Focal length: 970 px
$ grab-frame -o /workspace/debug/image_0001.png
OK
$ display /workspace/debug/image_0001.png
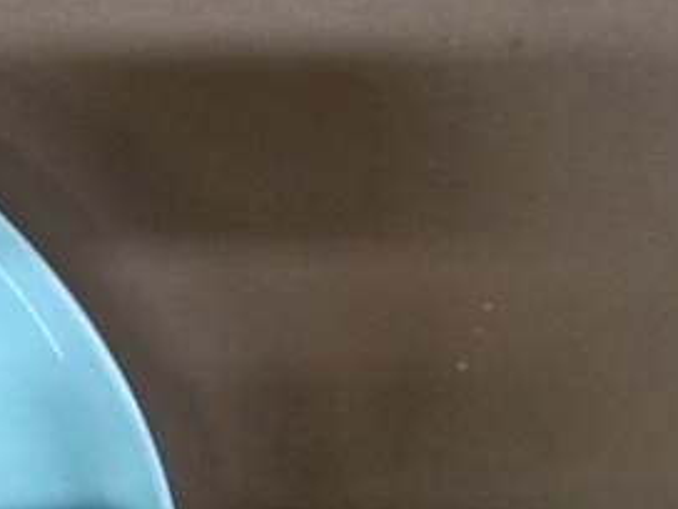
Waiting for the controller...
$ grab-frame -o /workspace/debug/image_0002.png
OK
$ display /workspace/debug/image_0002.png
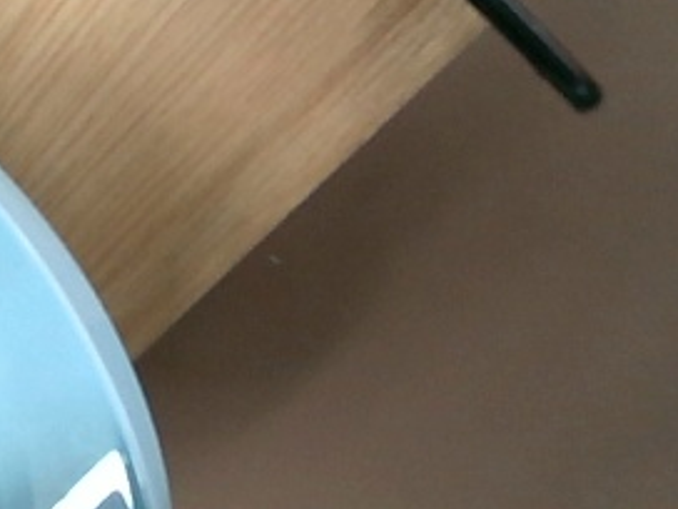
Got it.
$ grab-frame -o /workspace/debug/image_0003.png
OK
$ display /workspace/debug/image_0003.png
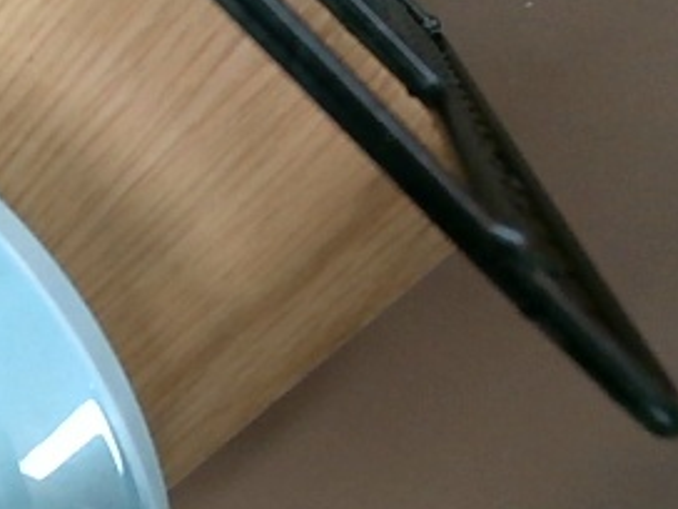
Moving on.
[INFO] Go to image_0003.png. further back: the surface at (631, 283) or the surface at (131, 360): The surface at (631, 283)
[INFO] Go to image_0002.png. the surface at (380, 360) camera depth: 0.434 m
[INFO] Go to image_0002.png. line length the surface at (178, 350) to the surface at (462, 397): 0.129 m
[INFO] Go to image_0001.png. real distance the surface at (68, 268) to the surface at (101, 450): 0.030 m
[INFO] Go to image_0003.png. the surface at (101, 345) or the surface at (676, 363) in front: The surface at (101, 345)
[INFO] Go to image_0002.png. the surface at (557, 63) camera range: 0.133 m
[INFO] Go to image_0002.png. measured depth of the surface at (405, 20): 0.215 m
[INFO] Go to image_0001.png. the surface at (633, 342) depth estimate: 0.160 m
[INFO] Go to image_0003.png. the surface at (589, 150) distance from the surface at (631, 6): 0.050 m
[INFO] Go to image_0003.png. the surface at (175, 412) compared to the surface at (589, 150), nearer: The surface at (175, 412)
